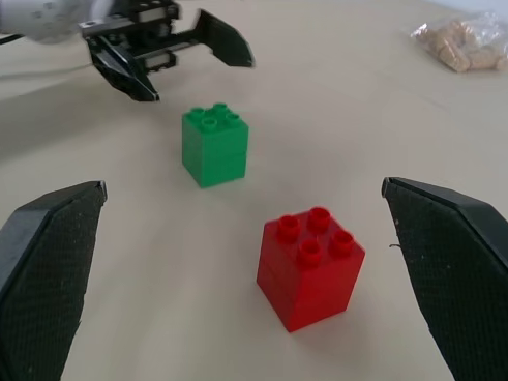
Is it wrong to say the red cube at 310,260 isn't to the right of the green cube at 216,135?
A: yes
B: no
A
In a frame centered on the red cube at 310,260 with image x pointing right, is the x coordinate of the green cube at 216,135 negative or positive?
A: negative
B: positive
A
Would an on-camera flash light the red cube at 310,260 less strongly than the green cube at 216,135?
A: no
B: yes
A
